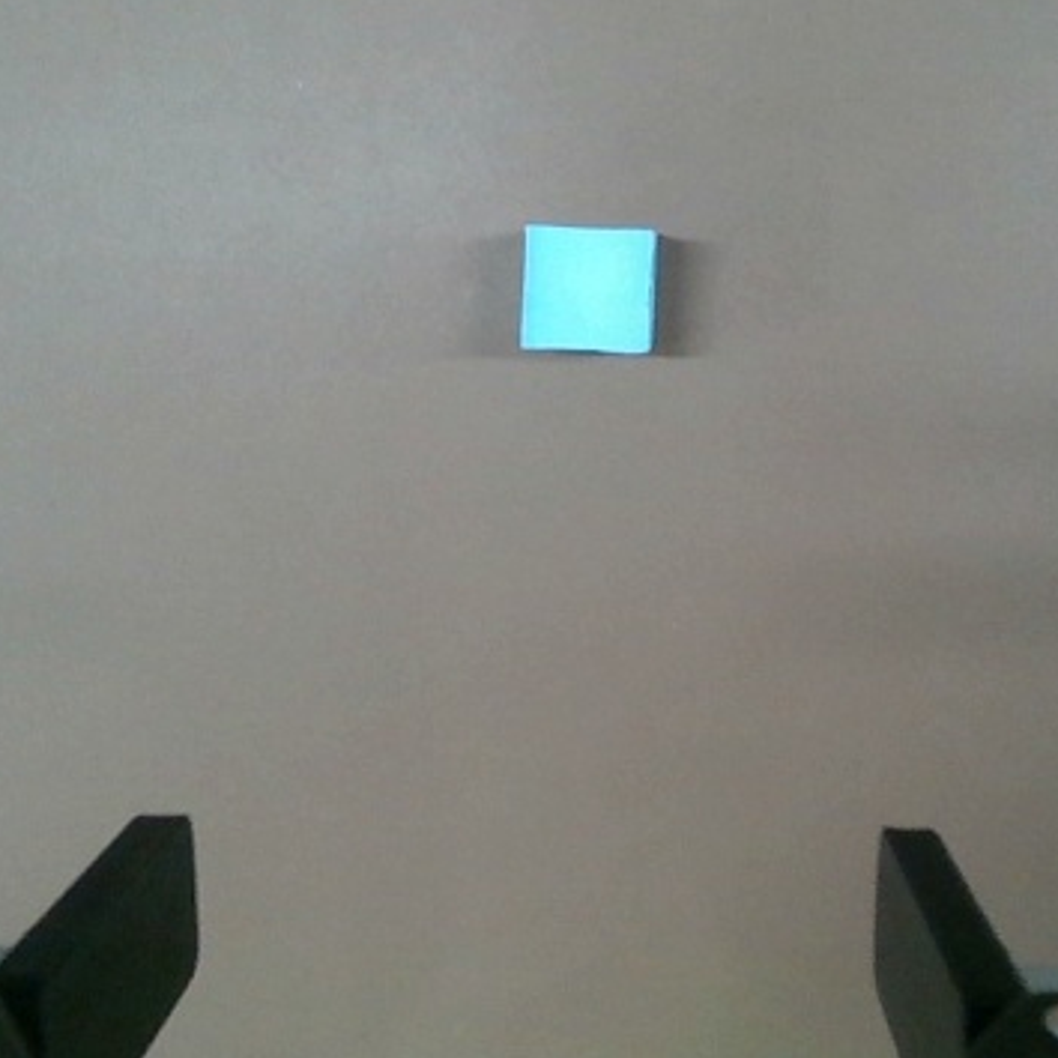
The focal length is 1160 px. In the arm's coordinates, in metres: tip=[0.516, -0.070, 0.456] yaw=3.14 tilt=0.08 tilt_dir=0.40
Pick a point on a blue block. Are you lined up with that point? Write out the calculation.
Blue block: at (584, 276)
Spot straight below the gripper: (654, 470)
Offset right in the image ≈ -0.028 m
Offset up in the image ≈ 0.100 m
Image right, in the arm's axes = (cos(yaw), sin(yaw)) = (cos(3.14), sin(3.14)) = (-1.000, 0.002)
Image up, in the arm's axes = (-sin(yaw), cos(yaw)) = (-0.002, -1.000)
Move = offset right × image right + offset up × image up = -0.028 × (-1.000, 0.002) + 0.100 × (-0.002, -1.000) = (0.028, -0.100) m
Goal = tip + move = (0.516, -0.070) + (0.028, -0.100) = (0.544, -0.170) m
Length of the move = √(0.028² + (-0.100)²) = 0.104 m
Lined up (within 0.02 m)? 0.104 ≥ 0.02, so no
